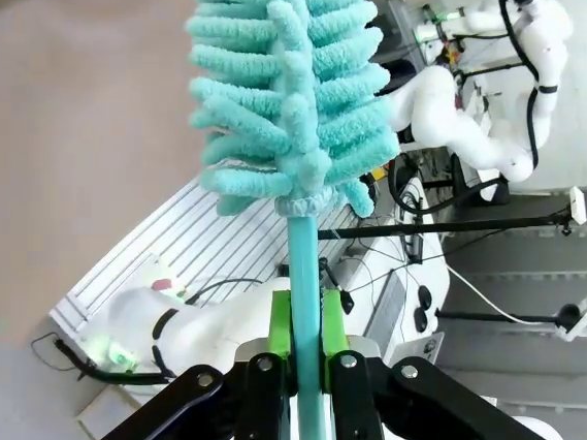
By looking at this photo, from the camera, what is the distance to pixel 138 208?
547mm

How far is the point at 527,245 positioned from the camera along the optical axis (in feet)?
9.995

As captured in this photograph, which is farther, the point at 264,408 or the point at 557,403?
the point at 557,403

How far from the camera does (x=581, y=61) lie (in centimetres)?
245.1

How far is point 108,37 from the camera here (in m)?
0.501

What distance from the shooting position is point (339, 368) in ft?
0.338

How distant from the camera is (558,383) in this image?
1.951 m

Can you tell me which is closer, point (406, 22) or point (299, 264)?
point (299, 264)

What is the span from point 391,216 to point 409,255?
0.159m

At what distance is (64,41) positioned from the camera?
0.446 metres

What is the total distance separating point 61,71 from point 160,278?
42.3 centimetres

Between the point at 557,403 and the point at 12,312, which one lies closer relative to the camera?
the point at 12,312

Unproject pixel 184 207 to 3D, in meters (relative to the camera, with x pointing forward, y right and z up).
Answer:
(0.766, -0.230, 0.027)

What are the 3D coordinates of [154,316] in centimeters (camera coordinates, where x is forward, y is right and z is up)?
(57.4, -22.9, -15.7)

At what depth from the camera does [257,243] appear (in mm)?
915

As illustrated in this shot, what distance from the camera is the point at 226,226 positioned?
0.847m

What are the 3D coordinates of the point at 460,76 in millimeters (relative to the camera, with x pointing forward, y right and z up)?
(2195, 1099, 952)

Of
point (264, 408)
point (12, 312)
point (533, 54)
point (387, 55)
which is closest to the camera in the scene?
point (264, 408)

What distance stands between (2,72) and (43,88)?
7.1 centimetres

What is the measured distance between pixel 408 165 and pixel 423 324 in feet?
2.035

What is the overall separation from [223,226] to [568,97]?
11.684 feet

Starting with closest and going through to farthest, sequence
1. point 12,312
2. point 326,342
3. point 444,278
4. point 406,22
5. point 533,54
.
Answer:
point 326,342, point 12,312, point 533,54, point 444,278, point 406,22

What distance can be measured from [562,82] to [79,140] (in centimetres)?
377.5
